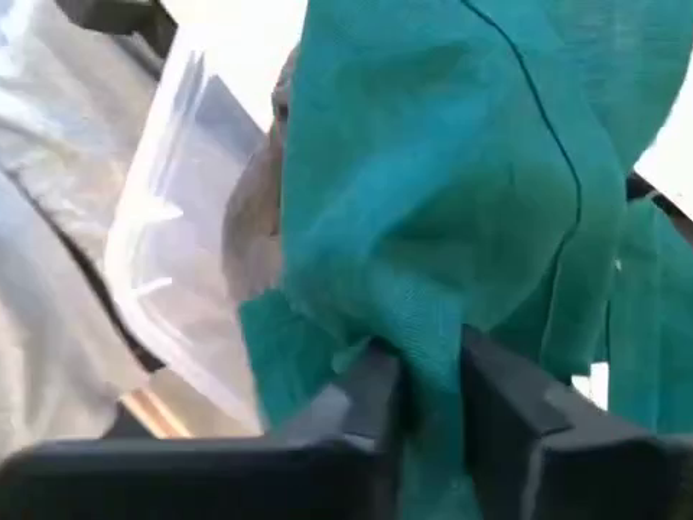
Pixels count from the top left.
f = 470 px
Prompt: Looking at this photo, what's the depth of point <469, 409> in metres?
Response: approximately 0.085 m

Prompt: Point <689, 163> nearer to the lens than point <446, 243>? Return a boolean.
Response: false

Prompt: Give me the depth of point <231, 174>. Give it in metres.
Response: approximately 0.341 m

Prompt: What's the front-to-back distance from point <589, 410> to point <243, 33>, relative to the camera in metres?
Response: approximately 0.243 m

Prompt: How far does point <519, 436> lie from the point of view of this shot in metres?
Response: approximately 0.063 m

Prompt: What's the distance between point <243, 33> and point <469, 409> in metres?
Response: approximately 0.293 m

